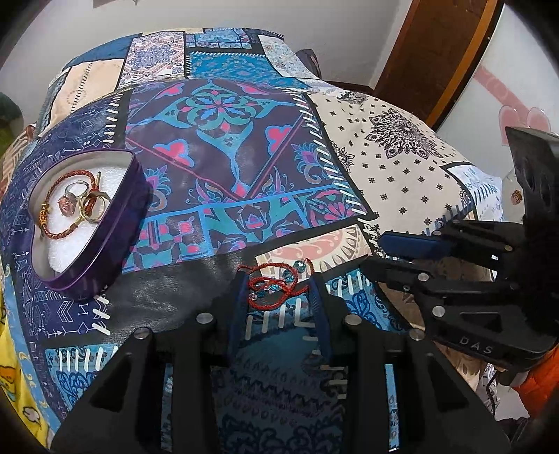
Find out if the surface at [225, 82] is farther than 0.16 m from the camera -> Yes
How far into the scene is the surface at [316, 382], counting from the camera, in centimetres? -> 8.8 cm
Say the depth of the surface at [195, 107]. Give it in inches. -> 6.6 in
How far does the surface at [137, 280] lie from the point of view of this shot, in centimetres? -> 10.1 cm
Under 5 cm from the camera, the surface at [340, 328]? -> No
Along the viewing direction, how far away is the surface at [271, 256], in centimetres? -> 13.3 cm
